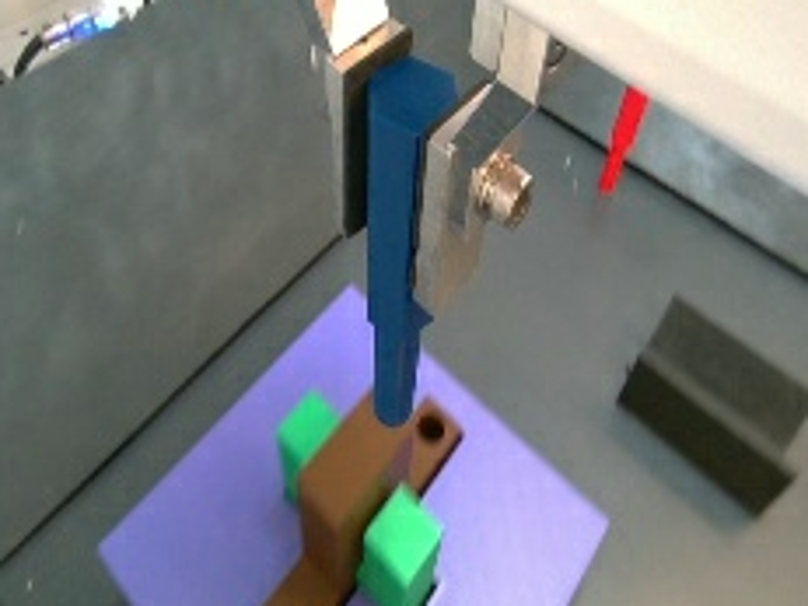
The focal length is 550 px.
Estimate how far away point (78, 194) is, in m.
0.406
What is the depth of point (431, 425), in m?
0.382
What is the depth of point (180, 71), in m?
0.448
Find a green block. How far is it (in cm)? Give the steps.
Pixel: (404, 537)
Endpoints: (365, 550), (434, 563)
Size in the image = sqrt((434 - 365)^2 + (563 - 550)^2) = 70 px
Real size: about 3.7 cm
Distance = focal length * real size / size in the image = 550 * 3.7 / 70 = 29.1 cm
